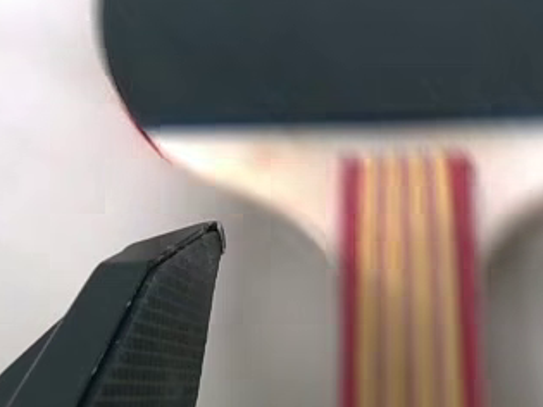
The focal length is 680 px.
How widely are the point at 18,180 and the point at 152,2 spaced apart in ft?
0.18

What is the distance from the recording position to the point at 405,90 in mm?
136

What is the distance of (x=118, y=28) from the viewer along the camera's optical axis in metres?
0.16

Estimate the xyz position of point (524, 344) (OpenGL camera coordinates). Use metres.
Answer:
(0.050, -0.028, -0.130)

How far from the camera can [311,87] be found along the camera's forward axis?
0.14 m

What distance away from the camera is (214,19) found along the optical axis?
0.490 feet

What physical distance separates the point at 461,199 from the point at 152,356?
72mm

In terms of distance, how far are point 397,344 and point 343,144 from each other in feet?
0.14

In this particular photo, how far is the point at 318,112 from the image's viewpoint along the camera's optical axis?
138mm

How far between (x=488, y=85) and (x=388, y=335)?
57 millimetres

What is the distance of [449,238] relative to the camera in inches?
4.63

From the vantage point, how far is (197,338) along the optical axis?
0.10 metres

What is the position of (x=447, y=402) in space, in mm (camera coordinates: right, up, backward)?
(28, -31, -105)

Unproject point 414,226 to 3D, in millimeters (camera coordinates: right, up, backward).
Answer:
(27, -4, -127)

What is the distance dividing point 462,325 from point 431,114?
4.6cm

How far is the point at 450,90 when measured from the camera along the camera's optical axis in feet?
0.44

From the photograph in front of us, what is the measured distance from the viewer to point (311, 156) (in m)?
0.13
